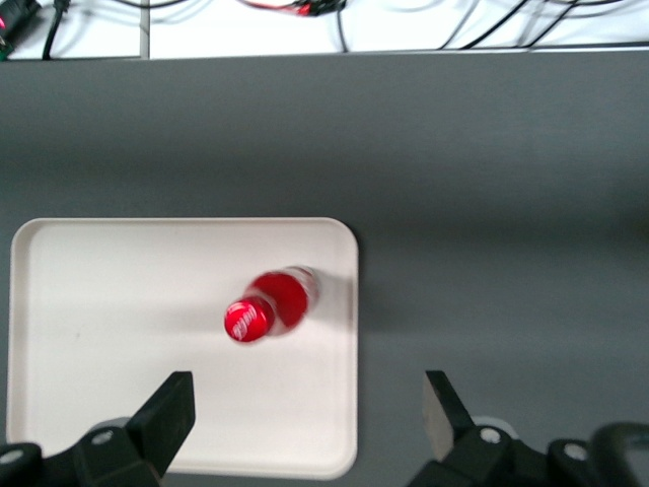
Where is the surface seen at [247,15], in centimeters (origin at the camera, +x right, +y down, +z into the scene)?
(-9.1, -25.6, 43.4)

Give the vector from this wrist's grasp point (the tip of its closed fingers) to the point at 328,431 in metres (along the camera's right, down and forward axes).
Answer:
(0.008, 0.144, 0.253)

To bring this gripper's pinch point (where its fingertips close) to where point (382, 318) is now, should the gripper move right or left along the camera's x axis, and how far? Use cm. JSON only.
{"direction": "right", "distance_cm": 6.6}

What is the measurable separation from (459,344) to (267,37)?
0.393 metres

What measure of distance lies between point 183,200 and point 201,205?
2.1cm

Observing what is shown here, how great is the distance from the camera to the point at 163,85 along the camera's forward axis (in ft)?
1.414

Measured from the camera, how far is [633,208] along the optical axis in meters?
0.400

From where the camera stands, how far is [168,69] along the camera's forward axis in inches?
16.98

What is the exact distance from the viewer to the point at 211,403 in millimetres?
416

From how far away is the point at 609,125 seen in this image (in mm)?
404

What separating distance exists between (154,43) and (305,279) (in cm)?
32.9

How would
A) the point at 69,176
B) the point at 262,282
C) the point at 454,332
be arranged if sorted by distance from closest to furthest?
the point at 262,282 < the point at 454,332 < the point at 69,176

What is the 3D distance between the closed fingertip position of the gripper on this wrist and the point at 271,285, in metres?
0.136

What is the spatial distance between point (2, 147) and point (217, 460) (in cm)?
42.4

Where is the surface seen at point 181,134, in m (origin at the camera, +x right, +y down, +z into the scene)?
(-0.163, -0.121, 0.428)

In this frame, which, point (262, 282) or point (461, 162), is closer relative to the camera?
point (262, 282)

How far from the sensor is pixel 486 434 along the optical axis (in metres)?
0.093

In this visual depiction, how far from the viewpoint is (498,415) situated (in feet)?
1.314

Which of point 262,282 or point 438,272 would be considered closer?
point 262,282

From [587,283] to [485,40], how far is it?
0.279m

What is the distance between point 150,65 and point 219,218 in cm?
19.1

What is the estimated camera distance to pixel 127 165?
0.431 m

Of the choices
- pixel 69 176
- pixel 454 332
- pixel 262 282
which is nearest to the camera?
pixel 262 282

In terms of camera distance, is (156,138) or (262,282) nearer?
(262,282)

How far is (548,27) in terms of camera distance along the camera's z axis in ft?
1.354

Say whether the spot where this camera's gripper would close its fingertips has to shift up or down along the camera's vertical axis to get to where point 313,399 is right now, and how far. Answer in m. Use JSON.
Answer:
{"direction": "down", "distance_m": 0.110}

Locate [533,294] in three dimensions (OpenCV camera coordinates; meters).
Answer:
(0.212, 0.053, 0.402)
